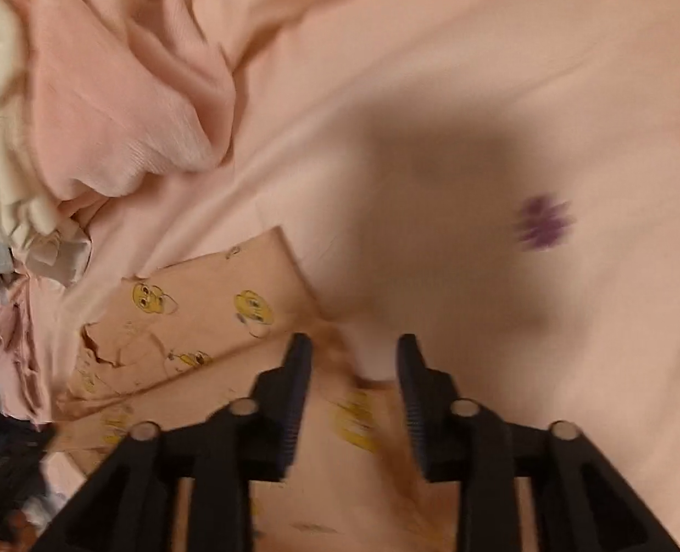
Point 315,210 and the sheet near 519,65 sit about 5.4 inches from each other.
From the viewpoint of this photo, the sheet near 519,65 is 5.2 inches away.
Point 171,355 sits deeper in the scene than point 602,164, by 3.7 inches.
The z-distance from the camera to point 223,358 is 8.0 inches.
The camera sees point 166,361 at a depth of 8.7 inches.
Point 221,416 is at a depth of 3.0 inches.
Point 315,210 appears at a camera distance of 7.1 inches.
